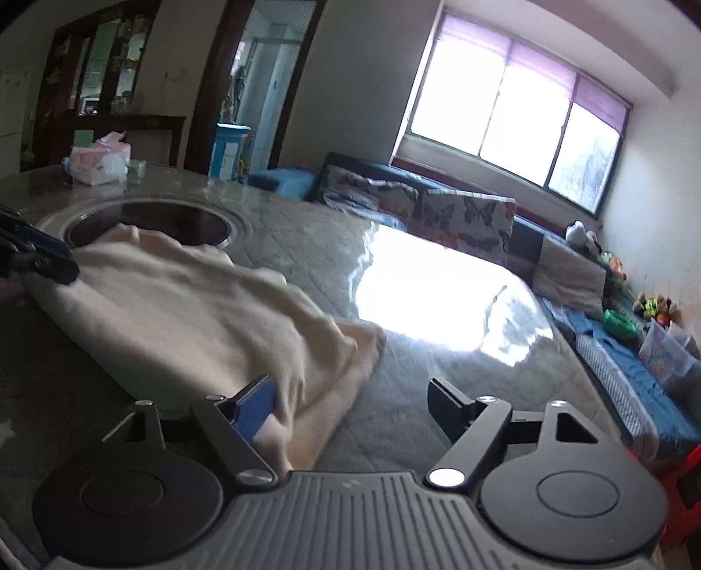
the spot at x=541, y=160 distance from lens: 239.8cm
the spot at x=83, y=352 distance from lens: 15.7cm
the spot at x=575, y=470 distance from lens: 5.1cm
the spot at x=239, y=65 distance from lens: 301.8cm
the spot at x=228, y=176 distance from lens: 343.7cm
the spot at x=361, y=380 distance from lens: 21.4cm
